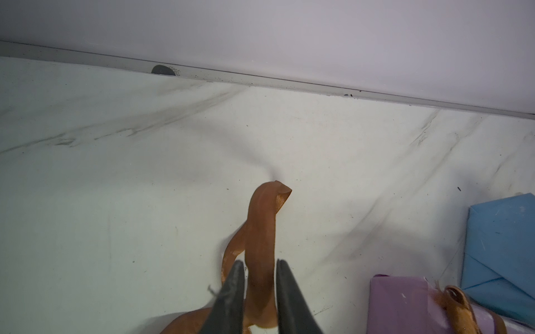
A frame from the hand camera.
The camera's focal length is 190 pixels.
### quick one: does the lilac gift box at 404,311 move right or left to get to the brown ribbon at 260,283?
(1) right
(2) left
(2) left

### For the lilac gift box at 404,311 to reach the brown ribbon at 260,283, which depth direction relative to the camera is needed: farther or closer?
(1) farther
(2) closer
(2) closer

